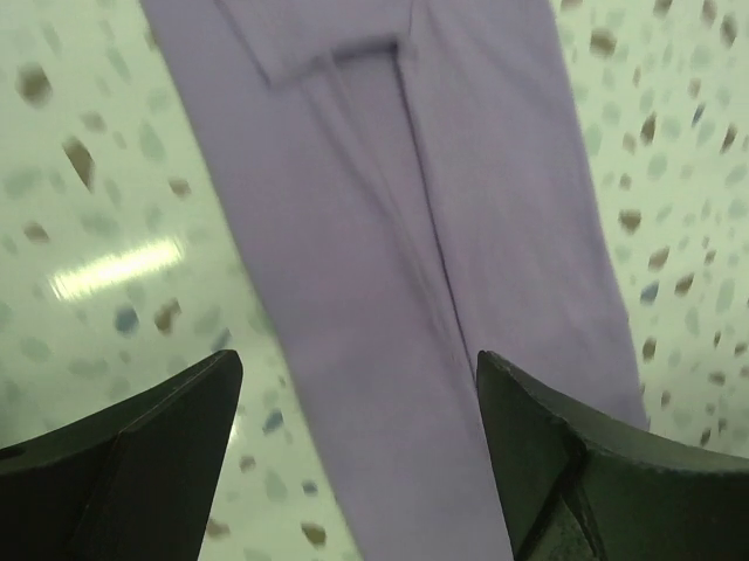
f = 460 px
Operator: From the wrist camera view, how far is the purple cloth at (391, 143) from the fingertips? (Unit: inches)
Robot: 7 in
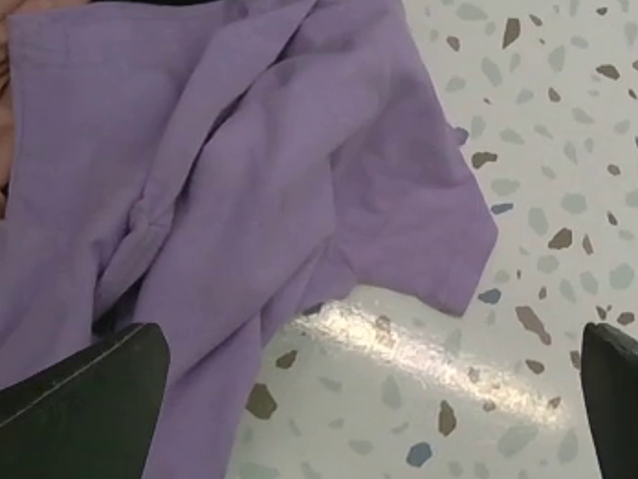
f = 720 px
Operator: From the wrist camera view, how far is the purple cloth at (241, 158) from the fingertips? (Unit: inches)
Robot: 7 in
